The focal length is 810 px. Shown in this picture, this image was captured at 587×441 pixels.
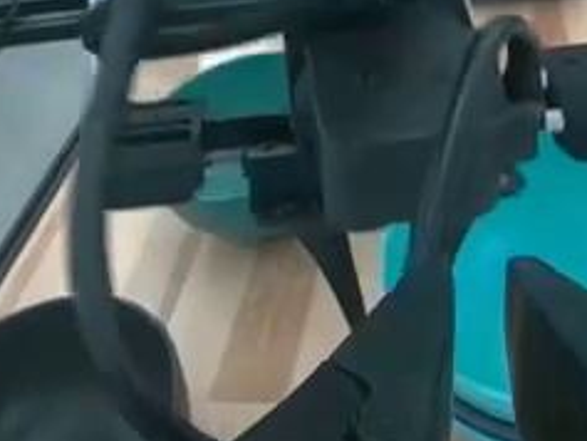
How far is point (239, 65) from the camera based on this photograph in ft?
1.890

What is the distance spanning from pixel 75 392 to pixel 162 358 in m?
0.072

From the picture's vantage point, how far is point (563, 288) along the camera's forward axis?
3.56 inches

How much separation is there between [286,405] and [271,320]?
1.413ft

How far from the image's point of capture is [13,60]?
2.697m

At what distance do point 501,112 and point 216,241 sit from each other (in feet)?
1.216

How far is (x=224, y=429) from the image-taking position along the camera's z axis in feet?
1.489

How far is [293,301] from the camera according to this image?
0.501 m

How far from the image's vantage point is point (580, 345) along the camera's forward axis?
2.98 inches

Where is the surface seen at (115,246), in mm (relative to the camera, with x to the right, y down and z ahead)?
(-122, 17, 585)

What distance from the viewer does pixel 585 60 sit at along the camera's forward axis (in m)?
0.260

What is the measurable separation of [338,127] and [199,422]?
0.962ft

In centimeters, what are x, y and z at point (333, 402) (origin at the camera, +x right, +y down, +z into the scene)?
(0.3, 1.5, 6.7)

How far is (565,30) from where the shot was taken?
613mm

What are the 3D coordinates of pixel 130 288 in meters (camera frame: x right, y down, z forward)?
(-0.105, 0.043, 0.550)

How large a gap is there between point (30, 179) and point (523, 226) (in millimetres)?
1949

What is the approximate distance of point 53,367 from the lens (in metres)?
0.457
